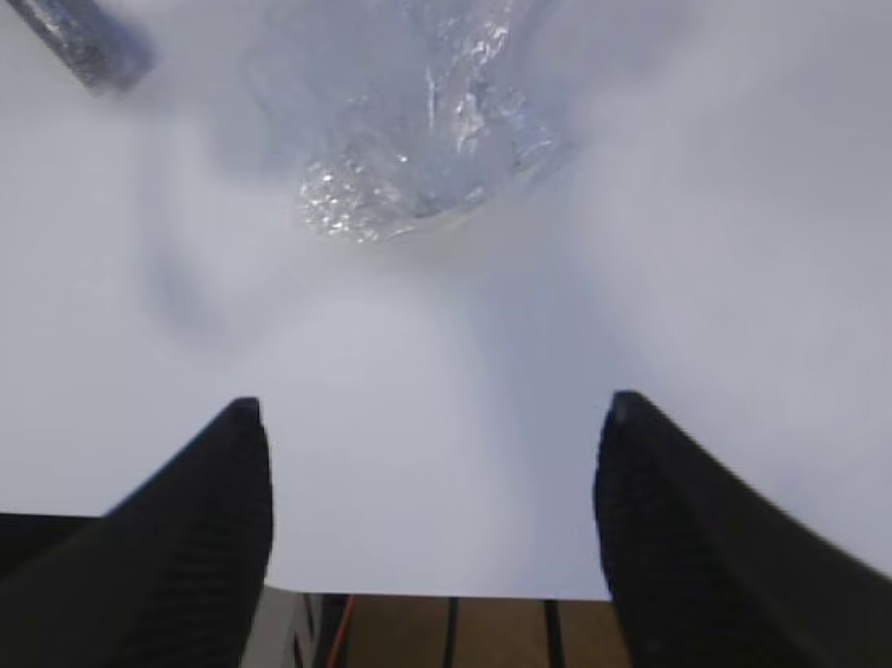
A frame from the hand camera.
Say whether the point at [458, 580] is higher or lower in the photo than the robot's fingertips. lower
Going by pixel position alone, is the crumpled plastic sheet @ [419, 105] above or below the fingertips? above
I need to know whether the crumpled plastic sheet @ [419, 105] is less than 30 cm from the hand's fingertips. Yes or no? yes
